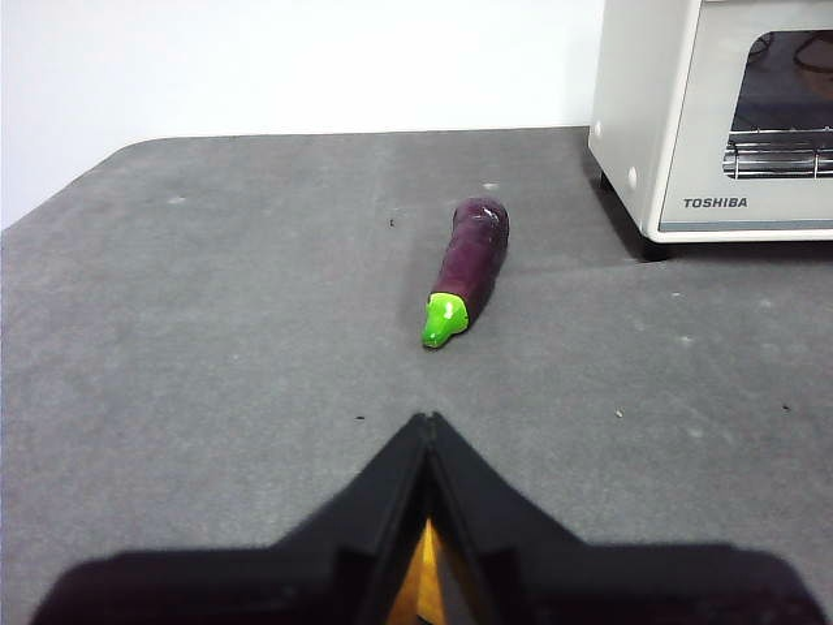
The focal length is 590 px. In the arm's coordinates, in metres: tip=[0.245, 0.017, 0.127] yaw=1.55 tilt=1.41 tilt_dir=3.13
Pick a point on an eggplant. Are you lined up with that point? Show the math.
Eggplant: at (475, 253)
Going straight down, the gripper lands: below the image
Gap right in the image ≈ 0.030 m
Gap up in the image ≈ 0.274 m
Image right, in the arm's axes = (cos(yaw), sin(yaw)) = (cos(1.55), sin(1.55)) = (0.021, 1.000)
Image up, in the arm's axes = (-sin(yaw), cos(yaw)) = (-1.000, 0.021)
Move = gap right * image right + gap up * image up = 0.030 * (0.021, 1.000) + 0.274 * (-1.000, 0.021) = (-0.273, 0.036) m
Goal = tip + move = (0.245, 0.017) + (-0.273, 0.036) = (-0.028, 0.053) m
Length of the move = sqrt((-0.273)^2 + 0.036^2) = 0.275 m
Lined up (within 0.02 m)? 0.275 >= 0.02, so no
